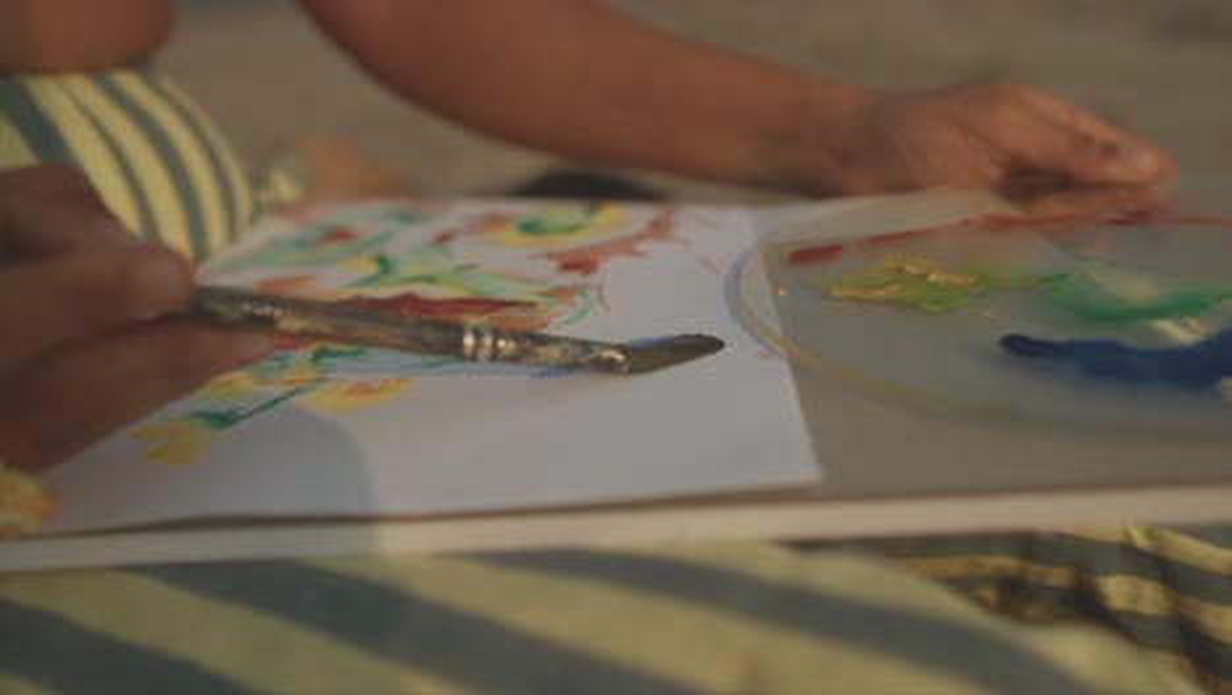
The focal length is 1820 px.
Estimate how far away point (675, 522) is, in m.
0.52
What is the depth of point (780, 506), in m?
0.52
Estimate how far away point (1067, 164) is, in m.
0.74
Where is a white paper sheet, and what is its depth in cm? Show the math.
Location: (467, 406)
Edge pixels: (46, 480), (751, 338)
Apparent size = √((751 - 46)² + (480 - 338)²) = 719 px
Actual size ≈ 22.6 cm
Depth = focal length × actual size / apparent size = 1820 × 22.6 / 719 = 57.2 cm
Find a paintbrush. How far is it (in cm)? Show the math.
Location: (443, 335)
Edge pixels: (190, 309), (717, 351)
Apparent size = √((717 - 190)² + (351 - 309)²) = 529 px
Actual size ≈ 16.1 cm
Depth = focal length × actual size / apparent size = 1820 × 16.1 / 529 = 55.4 cm
